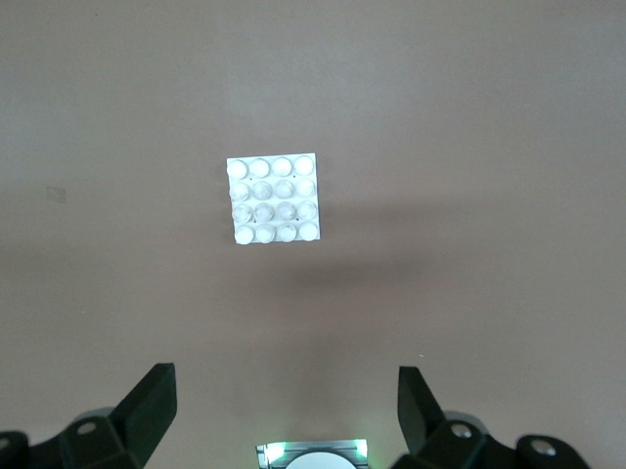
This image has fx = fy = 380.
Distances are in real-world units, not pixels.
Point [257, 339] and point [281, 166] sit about 28.3cm from each other.
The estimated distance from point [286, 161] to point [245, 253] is 15.6cm.
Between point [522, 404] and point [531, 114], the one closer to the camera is point [531, 114].
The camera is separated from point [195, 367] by 63.2cm.
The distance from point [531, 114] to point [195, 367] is 64.6cm.
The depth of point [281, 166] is 53.4cm.
